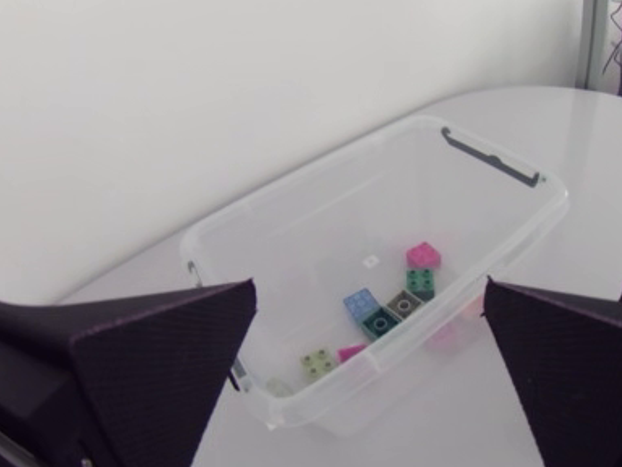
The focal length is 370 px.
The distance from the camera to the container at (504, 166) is 0.297 metres.
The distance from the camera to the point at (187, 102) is 0.510 metres.
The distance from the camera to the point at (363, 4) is 0.552 metres.
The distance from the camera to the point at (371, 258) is 0.472 metres.
